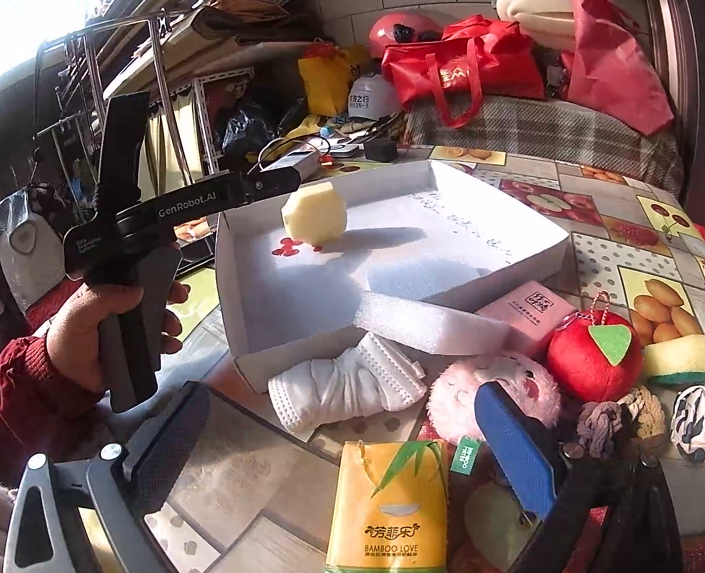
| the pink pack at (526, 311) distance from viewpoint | 0.192 metres |
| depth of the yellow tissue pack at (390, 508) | 0.111 metres |
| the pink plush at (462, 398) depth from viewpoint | 0.138 metres |
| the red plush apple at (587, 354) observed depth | 0.138 metres |
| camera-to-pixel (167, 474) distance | 0.071 metres |
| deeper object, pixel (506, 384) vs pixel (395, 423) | pixel (395, 423) |
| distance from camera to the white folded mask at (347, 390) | 0.165 metres |
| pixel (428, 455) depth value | 0.128 metres |
